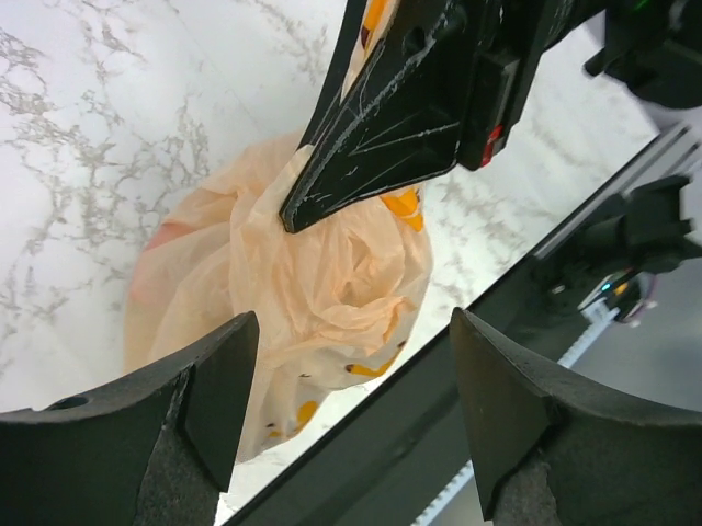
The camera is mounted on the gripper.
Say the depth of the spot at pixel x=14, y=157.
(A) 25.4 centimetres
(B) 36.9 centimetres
B

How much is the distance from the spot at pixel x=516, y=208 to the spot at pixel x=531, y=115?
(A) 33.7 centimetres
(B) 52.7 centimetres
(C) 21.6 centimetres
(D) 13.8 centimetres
D

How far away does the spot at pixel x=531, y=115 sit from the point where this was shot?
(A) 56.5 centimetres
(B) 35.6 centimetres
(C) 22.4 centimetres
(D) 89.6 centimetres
A

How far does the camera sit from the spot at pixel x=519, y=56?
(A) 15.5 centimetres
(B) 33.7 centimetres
A

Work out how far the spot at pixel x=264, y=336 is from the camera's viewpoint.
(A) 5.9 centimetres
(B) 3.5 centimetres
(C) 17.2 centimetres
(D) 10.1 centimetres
C

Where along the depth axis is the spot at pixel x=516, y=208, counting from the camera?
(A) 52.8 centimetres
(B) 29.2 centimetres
A

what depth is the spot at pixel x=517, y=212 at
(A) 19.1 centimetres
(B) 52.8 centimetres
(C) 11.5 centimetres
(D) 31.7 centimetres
B

